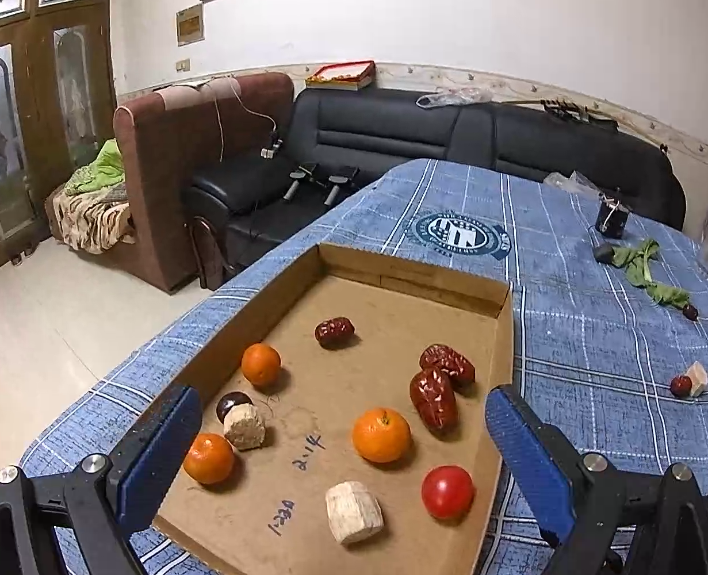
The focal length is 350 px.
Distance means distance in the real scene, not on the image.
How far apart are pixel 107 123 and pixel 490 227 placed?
3421 mm

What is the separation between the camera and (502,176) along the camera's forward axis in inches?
26.41

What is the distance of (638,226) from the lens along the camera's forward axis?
531 mm

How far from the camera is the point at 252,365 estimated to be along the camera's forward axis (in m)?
0.24

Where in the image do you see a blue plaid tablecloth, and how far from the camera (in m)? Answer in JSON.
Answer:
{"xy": [605, 336], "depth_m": 0.297}

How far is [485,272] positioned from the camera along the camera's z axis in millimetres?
395

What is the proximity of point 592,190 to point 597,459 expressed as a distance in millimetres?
1145

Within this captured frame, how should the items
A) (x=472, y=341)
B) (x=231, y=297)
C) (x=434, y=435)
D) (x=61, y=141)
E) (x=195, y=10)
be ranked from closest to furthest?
(x=434, y=435), (x=472, y=341), (x=231, y=297), (x=195, y=10), (x=61, y=141)

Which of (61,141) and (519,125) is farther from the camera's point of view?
(61,141)

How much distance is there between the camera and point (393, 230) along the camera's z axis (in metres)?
0.47

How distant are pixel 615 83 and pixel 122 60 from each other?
3.57 metres

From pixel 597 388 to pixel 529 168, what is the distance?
3.880ft

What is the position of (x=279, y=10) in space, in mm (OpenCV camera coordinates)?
(-401, -1545, 1490)

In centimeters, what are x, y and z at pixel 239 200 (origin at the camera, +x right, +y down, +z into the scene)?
(-44.3, -33.6, 129.6)

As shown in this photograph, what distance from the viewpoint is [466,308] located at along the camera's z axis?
13.09 inches

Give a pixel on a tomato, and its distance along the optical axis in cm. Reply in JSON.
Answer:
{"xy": [447, 492], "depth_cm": 16.2}

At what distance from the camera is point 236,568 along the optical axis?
0.14 meters

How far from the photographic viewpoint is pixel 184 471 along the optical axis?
18.5 cm

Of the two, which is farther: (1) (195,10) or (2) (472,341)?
(1) (195,10)
